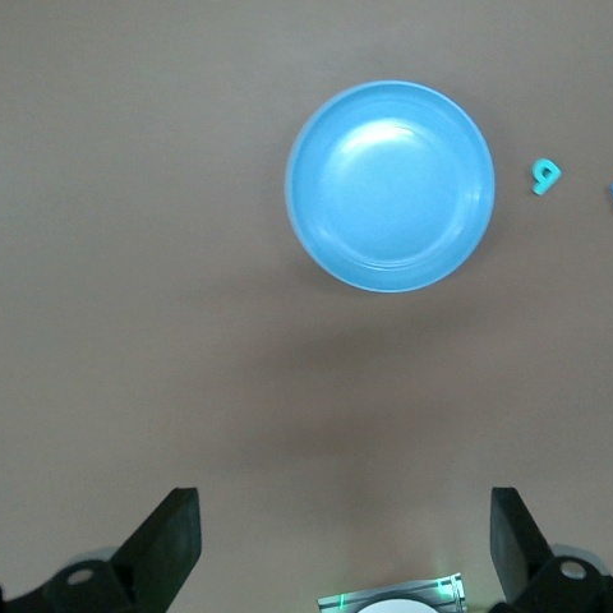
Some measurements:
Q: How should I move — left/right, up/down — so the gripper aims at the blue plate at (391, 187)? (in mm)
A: 23 mm to the right and 156 mm up.
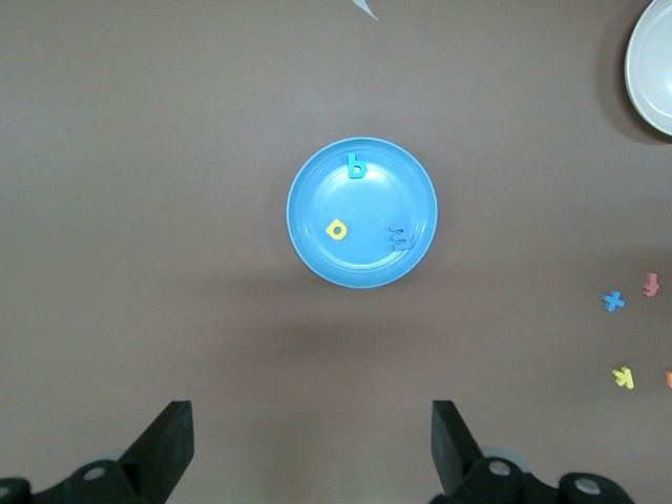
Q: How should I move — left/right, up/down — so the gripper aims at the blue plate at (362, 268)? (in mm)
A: 42 mm to the right and 12 mm up.
